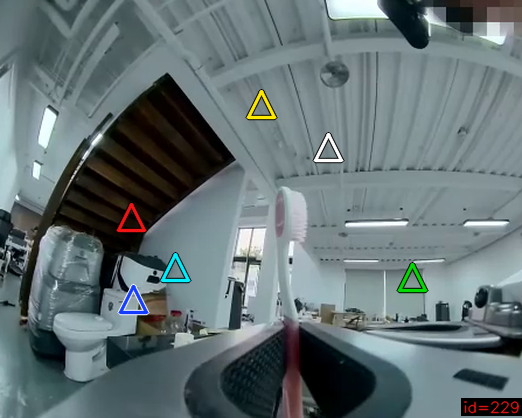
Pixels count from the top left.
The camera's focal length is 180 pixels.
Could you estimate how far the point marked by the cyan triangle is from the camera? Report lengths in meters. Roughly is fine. 2.1 metres
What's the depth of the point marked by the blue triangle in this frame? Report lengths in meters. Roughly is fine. 1.3 metres
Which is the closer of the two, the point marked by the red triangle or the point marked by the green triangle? the point marked by the red triangle
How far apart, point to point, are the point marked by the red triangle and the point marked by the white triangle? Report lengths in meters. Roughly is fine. 3.0 metres
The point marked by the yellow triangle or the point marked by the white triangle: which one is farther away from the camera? the point marked by the white triangle
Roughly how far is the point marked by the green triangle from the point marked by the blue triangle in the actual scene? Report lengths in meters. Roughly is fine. 7.8 metres
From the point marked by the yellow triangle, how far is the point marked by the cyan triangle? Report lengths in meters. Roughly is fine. 2.1 metres
